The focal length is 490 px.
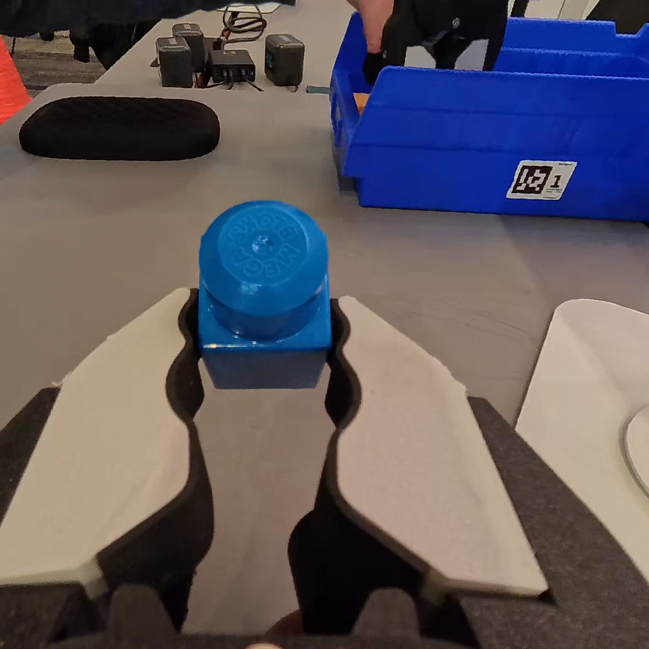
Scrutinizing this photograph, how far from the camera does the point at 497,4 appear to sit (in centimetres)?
37.6

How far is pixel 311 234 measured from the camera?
0.333ft

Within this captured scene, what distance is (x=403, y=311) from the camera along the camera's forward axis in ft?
0.986

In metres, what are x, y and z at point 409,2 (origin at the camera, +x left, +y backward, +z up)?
(-0.053, -0.355, 0.220)

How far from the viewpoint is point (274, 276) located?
96 mm

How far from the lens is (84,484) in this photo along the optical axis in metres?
0.068

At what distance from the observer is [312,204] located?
0.396 m

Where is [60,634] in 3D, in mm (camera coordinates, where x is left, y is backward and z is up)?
(32, -53, -37)

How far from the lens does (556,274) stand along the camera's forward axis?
1.151 ft

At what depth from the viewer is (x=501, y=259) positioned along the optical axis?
358 mm

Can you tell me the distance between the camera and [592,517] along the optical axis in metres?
0.075

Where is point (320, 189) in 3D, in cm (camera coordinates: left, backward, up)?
(0.9, -41.7, 11.2)

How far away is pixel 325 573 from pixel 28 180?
386 mm
